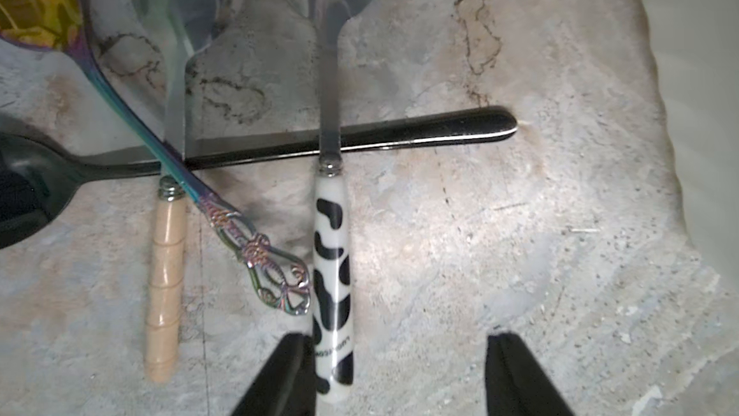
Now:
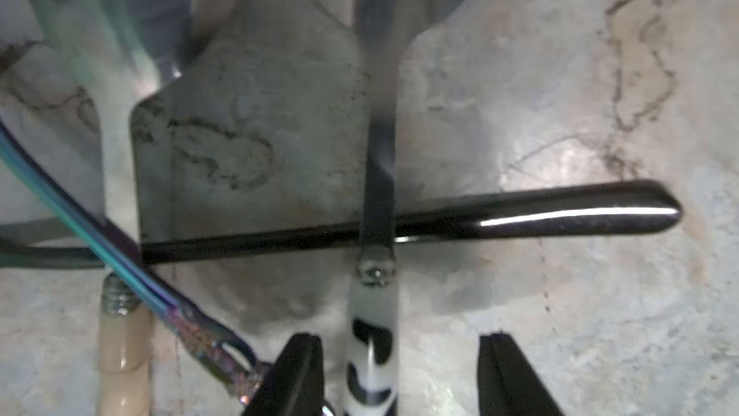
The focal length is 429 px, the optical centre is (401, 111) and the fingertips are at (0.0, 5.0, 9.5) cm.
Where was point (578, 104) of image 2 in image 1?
[446, 59]
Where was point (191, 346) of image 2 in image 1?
[213, 221]
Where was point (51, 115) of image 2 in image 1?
[129, 79]
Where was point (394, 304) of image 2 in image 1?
[344, 196]
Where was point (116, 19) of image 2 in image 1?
[173, 20]
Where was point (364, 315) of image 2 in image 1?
[323, 196]
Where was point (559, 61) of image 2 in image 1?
[431, 34]
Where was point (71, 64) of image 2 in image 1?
[150, 42]
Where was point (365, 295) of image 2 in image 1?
[324, 183]
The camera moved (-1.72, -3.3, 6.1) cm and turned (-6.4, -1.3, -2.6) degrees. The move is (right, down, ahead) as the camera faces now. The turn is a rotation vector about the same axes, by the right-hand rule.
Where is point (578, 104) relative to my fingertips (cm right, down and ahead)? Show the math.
Match in image 1: (446, 59)
Lens distortion: small
With the camera's turn undone = (446, 59) rotated by (6.4, 1.3, 2.6) degrees = (460, 12)
Shift in x = 460 − 578 = -118 px
Pixels from centre = 460 − 401 = 59 px
Depth = (focal length × move right − pixels from centre × move ahead) / shift = (429 × (-1.72) − 59 × 6.1) / (-118) = (-737.88 − 359.9) / (-118) = -1097.78 / (-118) = 9.3 cm
Right of the camera = (x − centre x) × depth / focal length = (578 − 401) × 9.3 / 429 = 3.8 cm
Down from the camera = (y − centre y) × depth / focal length = (104 − 111) × 9.3 / 429 = -0.2 cm
From the fingertips = (right, down, depth) − fingertips = (3.8, -0.2, 9.3) − (0.0, 5.0, 9.5) = (3.8, -5.2, -0.2) cm
Would closing now pinch that exact spot? no
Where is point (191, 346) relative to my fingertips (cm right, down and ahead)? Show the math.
Match in image 1: (213, 221)
Lens distortion: small
With the camera's turn undone = (213, 221) rotated by (6.4, 1.3, 2.6) degrees = (225, 162)
Shift in y = 162 − 346 = -184 px
Pixels from centre = 162 − 111 = 51 px
Depth = (focal length × move down − pixels from centre × move ahead) / shift = (429 × (-3.3) − 51 × 6.1) / (-184) = (-1415.7 − 311.1) / (-184) = -1726.8 / (-184) = 9.4 cm
Right of the camera ≈ -4.6 cm
Down from the camera ≈ 4.8 cm
From the fingertips = (right, down, depth) − fingertips = (-4.6, 4.8, 9.4) − (0.0, 5.0, 9.5) = (-4.6, -0.2, -0.1) cm
Would closing now pinch that exact spot? maybe
